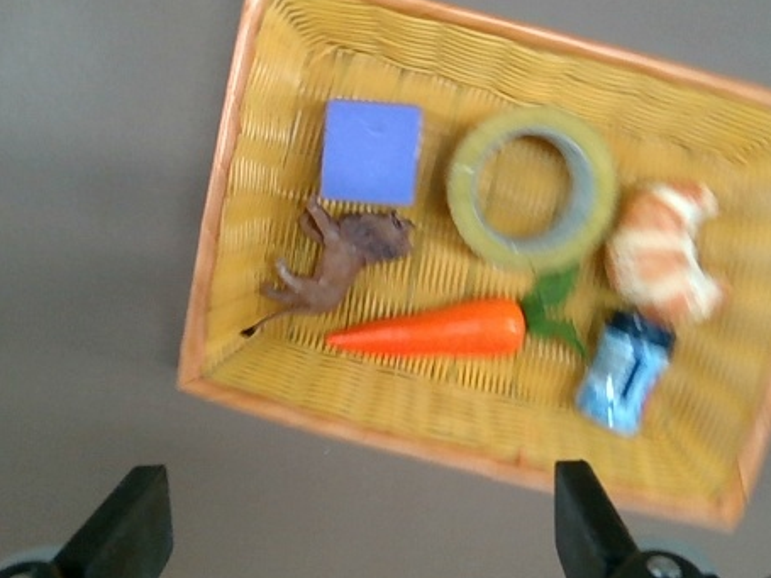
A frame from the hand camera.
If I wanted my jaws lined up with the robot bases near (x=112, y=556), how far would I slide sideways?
Left 1.7 inches
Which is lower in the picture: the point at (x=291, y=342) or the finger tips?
The finger tips
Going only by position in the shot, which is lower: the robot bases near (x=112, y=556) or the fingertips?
The robot bases near (x=112, y=556)
